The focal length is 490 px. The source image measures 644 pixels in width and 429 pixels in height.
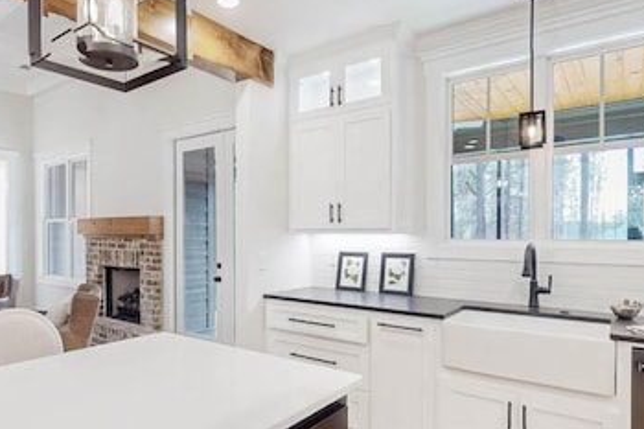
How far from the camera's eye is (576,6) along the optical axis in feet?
10.5

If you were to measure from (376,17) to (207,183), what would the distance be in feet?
7.00

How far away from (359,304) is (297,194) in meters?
1.05

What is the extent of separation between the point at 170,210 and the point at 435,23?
9.33 ft

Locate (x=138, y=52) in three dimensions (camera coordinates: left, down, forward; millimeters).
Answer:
(495, -432, 1266)

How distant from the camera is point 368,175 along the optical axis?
138 inches

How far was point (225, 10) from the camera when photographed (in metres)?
3.09

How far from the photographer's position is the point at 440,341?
287 centimetres

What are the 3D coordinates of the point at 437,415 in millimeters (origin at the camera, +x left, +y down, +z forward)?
(-620, 1136, 2863)

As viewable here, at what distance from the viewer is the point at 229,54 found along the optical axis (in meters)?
3.34

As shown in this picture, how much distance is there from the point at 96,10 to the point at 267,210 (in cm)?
264

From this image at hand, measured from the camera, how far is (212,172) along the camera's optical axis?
14.9ft

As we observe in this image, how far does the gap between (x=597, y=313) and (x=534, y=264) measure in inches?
15.8

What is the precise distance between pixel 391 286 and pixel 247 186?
1267 millimetres

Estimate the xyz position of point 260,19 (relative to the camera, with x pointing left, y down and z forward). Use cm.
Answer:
(43, -127, 324)

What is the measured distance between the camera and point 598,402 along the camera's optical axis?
247 cm

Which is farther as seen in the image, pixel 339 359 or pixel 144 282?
pixel 144 282

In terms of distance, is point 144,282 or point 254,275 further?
point 144,282

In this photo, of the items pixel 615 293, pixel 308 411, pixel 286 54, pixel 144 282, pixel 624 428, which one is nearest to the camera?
pixel 308 411

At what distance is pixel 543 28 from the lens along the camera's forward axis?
3.29 m

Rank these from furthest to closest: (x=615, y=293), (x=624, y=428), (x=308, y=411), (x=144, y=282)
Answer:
1. (x=144, y=282)
2. (x=615, y=293)
3. (x=624, y=428)
4. (x=308, y=411)

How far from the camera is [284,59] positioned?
151 inches

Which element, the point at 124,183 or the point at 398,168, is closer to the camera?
the point at 398,168
